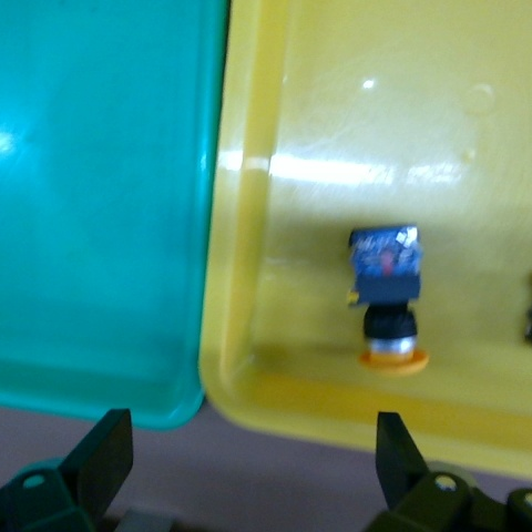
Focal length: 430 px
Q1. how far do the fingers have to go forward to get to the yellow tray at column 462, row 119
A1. ~83 millimetres

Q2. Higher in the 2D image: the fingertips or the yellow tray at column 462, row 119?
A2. the yellow tray at column 462, row 119

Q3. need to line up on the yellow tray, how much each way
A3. right 107 millimetres, up 132 millimetres

